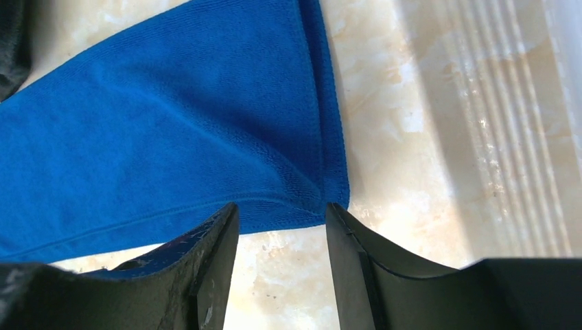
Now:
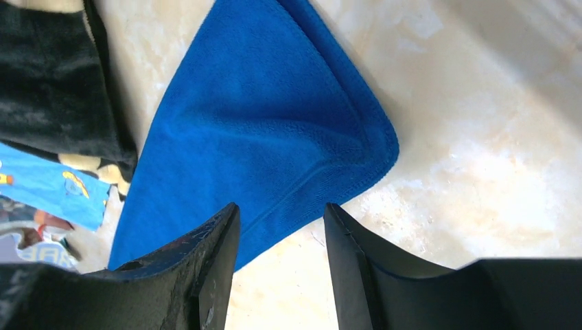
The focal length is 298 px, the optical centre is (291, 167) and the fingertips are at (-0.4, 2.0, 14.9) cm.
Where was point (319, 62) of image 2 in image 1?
[312, 102]
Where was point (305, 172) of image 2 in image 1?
[250, 192]
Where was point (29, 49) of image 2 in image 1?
out of view
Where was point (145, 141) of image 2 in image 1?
[55, 69]
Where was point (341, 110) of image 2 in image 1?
[311, 152]
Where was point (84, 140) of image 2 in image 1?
out of view
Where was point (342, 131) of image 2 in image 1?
[306, 174]
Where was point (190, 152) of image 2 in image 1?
[116, 110]
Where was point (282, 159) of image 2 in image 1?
[228, 168]
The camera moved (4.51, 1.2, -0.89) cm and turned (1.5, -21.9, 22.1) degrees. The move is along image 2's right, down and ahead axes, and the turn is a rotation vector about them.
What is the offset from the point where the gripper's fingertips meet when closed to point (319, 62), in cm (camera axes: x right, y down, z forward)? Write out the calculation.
Match in image 1: (312, 102)
Lens distortion: small
Corrected for the turn = (312, 102) rotated by (-1.5, 21.9, -22.1) degrees = (404, 78)
Disparity in x = 404 − 319 = 85 px
Pixels from centre = 404 − 291 = 113 px
Depth = (focal length × move right − pixels from centre × move ahead) / disparity = (298 × 4.51 − 113 × (-0.89)) / 85 = (1343.98 − (-100.57)) / 85 = 1444.55 / 85 = 17.0 cm
Right of the camera = (x − centre x) × depth / focal length = (319 − 291) × 17.0 / 298 = 1.6 cm
Down from the camera = (y − centre y) × depth / focal length = (62 − 167) × 17.0 / 298 = -6.0 cm
From the fingertips = (right, down, depth) − fingertips = (1.6, -6.0, 17.0) − (-0.4, 2.0, 14.9) = (2.0, -8.0, 2.1) cm
Is that point where the fingertips would close? no
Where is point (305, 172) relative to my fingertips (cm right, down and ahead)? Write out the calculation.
Match in image 1: (250, 192)
Lens distortion: small
Corrected for the turn = (250, 192) rotated by (-1.5, 21.9, -22.1) degrees = (377, 192)
Disparity in x = 377 − 305 = 72 px
Pixels from centre = 377 − 291 = 86 px
Depth = (focal length × move right − pixels from centre × move ahead) / disparity = (298 × 4.51 − 86 × (-0.89)) / 72 = (1343.98 − (-76.54)) / 72 = 1420.52 / 72 = 19.7 cm
Right of the camera = (x − centre x) × depth / focal length = (305 − 291) × 19.7 / 298 = 0.9 cm
Down from the camera = (y − centre y) × depth / focal length = (172 − 167) × 19.7 / 298 = 0.3 cm
From the fingertips = (right, down, depth) − fingertips = (0.9, 0.3, 19.7) − (-0.4, 2.0, 14.9) = (1.3, -1.7, 4.8) cm
Is that point where the fingertips would close? no
